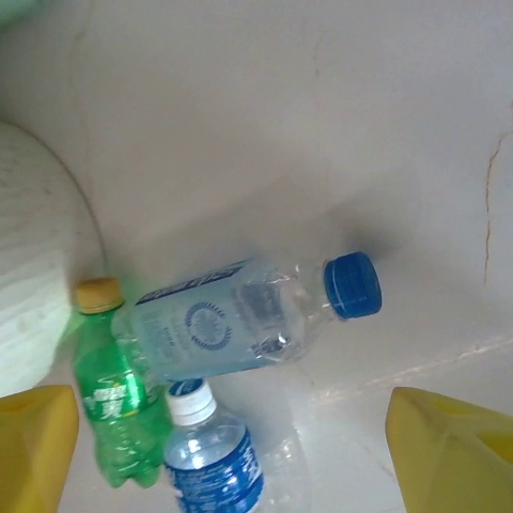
side shift to align with the hairline crack near column 488, row 190: Right by 0.123 m.
the hairline crack near column 488, row 190 along-axis distance ahead of gripper: 0.125 m.
Hand cam up/down from the gripper's centerline for the hairline crack near column 488, row 190: Up.
